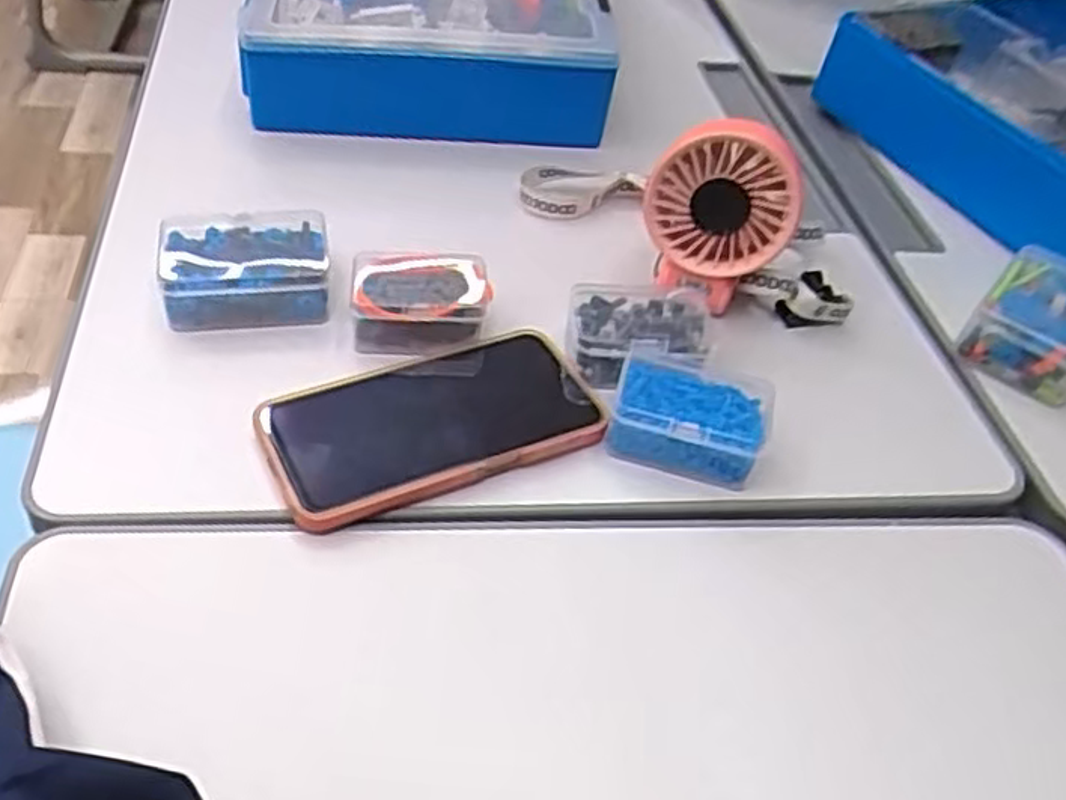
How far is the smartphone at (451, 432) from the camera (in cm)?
47.8
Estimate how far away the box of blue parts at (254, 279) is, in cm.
53.7
